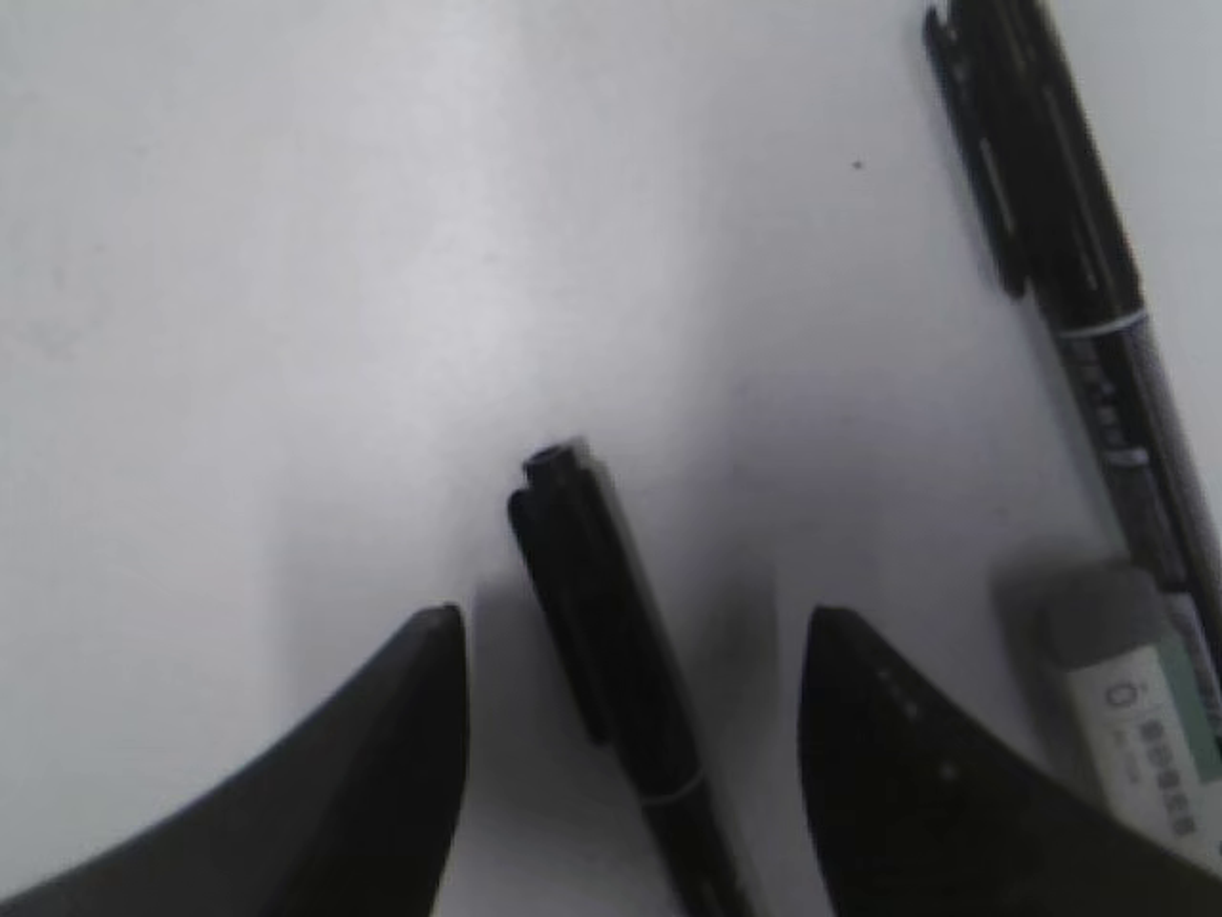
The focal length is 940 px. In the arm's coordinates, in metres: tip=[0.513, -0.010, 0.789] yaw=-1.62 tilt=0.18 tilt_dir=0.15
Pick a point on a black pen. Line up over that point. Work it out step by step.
Black pen: at (606, 650)
Going straight down, the gripper lands at: (630, 647)
Gap right in the image ≈ -0.004 m
Gap up in the image ≈ -0.001 m
Image right, in the arm's axes = (cos(yaw), sin(yaw)) = (cos(-1.62), sin(-1.62)) = (-0.049, -0.999)
Image up, in the arm's axes = (-sin(yaw), cos(yaw)) = (0.999, -0.049)
Move = gap right × image right + gap up × image up = -0.004 × (-0.049, -0.999) + (-0.001) × (0.999, -0.049) = (-0.001, 0.004) m
New position = tip + move = (0.513, -0.010) + (-0.001, 0.004) = (0.512, -0.006) m
Length of the move = √((-0.001)² + 0.004²) = 0.004 m
Already lined up (within 0.02 m)? 0.004 < 0.02, so yes
